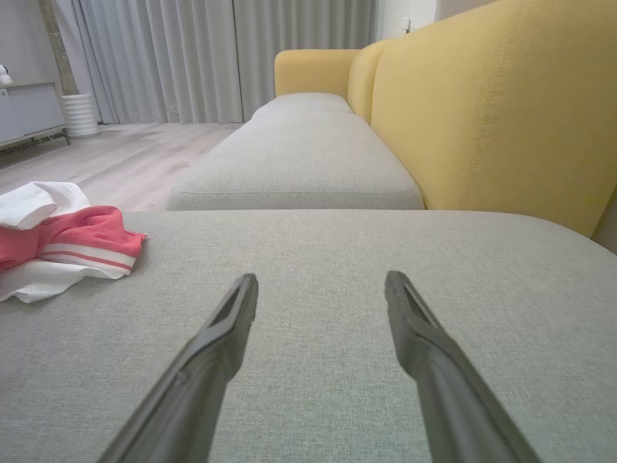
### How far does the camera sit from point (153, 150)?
100in

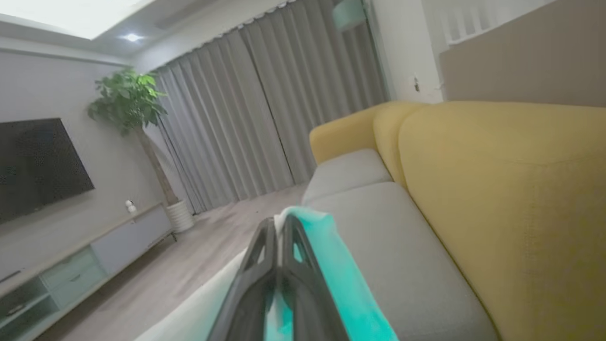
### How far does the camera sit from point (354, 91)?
145in

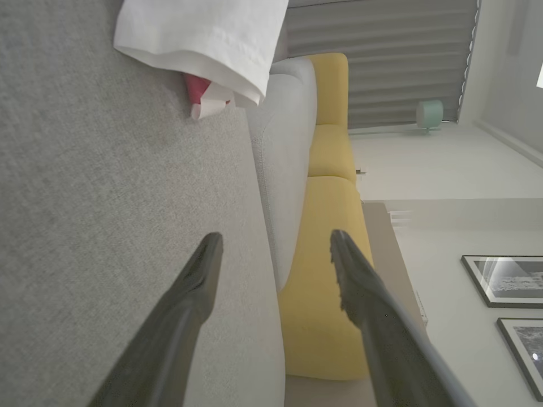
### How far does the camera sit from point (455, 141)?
118in

